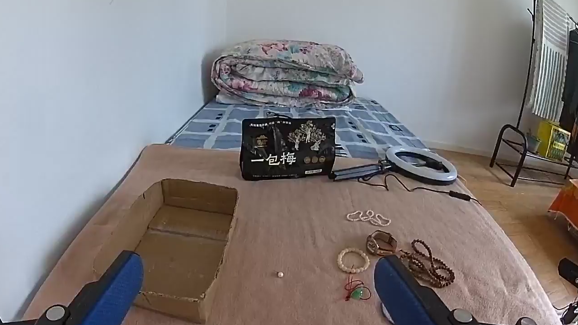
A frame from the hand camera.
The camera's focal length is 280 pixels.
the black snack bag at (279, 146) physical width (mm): 151
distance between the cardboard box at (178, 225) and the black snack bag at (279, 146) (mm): 303
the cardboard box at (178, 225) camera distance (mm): 501
